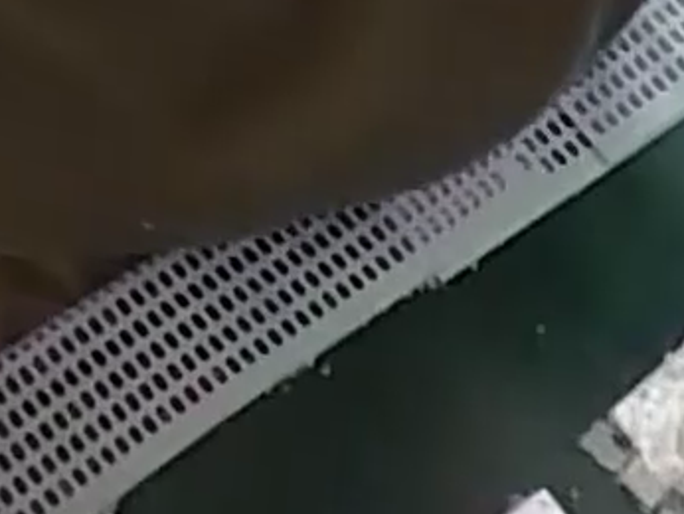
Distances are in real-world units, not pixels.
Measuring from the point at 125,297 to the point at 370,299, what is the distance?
0.219 feet

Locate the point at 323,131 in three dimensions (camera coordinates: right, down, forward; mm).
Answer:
(-4, -27, 306)

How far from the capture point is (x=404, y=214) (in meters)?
0.392

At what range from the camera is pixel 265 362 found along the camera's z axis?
38.1 cm

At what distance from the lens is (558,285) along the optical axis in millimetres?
385

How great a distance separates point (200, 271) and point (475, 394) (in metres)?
0.082

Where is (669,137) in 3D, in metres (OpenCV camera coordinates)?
(0.092, -0.034, 0.398)

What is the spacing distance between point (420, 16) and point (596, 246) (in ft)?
0.435

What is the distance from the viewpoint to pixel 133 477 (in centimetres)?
37.0

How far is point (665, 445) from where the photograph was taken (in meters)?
0.365

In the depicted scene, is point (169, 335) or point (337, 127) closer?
point (337, 127)

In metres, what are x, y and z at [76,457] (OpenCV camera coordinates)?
(-0.070, 0.053, 0.373)

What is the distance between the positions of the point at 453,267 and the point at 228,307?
0.063 meters

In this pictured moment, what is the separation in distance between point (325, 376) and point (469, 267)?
5.0 cm

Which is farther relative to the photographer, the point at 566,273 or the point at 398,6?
the point at 566,273

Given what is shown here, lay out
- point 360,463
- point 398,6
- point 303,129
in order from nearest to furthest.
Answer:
point 398,6 < point 303,129 < point 360,463

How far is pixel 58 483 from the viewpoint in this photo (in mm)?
370

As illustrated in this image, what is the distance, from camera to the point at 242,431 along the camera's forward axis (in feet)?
1.224

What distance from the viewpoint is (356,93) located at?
296 mm

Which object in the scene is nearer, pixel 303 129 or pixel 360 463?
pixel 303 129

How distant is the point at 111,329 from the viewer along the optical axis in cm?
38.4

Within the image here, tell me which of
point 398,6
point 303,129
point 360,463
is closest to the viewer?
point 398,6
